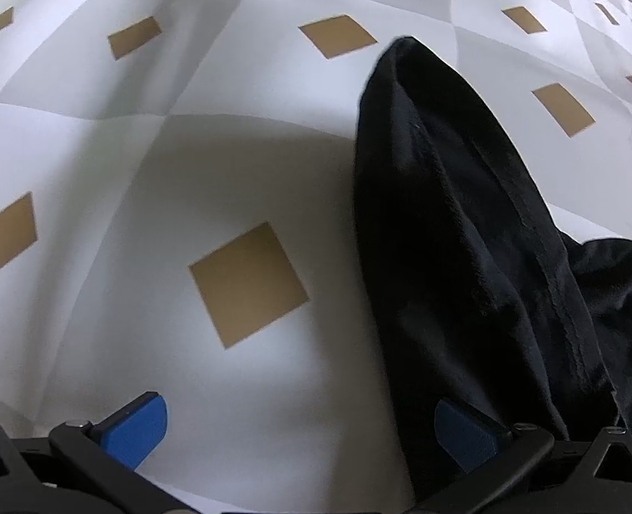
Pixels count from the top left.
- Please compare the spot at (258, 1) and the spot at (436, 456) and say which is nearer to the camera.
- the spot at (436, 456)
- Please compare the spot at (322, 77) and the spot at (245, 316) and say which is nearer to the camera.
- the spot at (245, 316)
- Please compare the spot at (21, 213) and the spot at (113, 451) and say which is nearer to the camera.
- the spot at (113, 451)
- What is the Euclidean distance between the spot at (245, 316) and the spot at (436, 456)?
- 9.8 cm
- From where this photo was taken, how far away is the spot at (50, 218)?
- 21.1 cm
